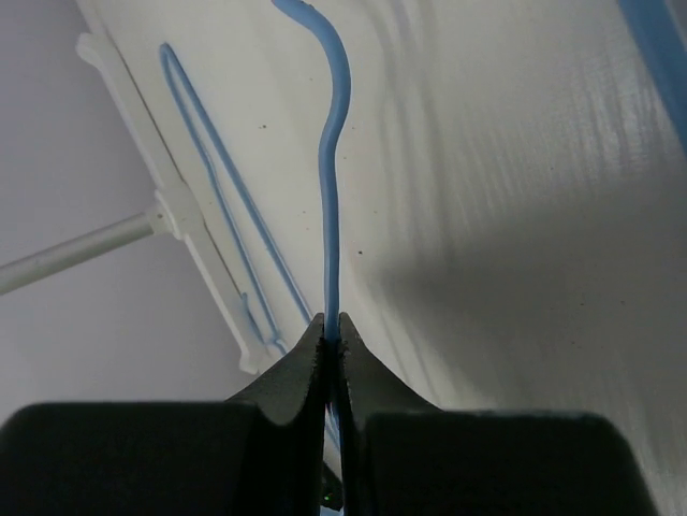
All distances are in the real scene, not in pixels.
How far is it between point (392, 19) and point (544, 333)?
7.4 cm

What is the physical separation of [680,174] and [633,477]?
0.143 ft

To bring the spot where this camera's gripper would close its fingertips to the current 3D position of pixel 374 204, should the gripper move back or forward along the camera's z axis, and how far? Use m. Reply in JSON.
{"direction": "back", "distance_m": 0.022}

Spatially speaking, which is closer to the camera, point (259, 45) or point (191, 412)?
point (191, 412)

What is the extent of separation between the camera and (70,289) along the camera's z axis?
57.9cm

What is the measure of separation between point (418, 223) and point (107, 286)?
0.604m

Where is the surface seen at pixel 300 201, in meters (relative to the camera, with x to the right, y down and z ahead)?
(-0.018, -0.025, 0.177)

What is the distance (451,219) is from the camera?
0.327 feet

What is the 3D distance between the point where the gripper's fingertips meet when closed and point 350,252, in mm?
26

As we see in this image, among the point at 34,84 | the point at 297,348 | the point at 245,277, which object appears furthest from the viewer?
the point at 34,84

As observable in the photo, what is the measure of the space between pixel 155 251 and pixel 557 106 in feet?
2.086

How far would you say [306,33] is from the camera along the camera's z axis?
11.6 cm

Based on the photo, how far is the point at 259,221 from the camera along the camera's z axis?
0.798 ft

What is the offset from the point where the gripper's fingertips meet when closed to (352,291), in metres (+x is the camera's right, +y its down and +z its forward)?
(0.007, -0.008, 0.024)

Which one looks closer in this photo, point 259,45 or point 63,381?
point 259,45

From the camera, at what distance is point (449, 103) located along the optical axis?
84mm

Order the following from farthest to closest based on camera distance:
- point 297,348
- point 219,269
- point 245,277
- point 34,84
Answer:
point 34,84
point 219,269
point 245,277
point 297,348

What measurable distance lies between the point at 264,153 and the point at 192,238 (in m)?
0.264

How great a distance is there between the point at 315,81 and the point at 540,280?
8.4 centimetres

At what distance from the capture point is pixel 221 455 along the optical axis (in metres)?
0.032

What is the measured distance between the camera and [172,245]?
62.8 centimetres

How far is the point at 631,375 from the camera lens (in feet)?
0.249

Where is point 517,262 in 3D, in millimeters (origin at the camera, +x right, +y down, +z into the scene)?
(36, 0, 88)

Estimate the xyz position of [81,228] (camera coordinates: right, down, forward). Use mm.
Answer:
(-365, -46, 579)

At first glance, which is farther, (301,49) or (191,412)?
(301,49)

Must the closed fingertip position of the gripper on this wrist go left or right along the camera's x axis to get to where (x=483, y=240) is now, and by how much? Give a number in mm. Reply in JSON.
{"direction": "right", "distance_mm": 35}

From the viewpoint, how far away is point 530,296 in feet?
0.291
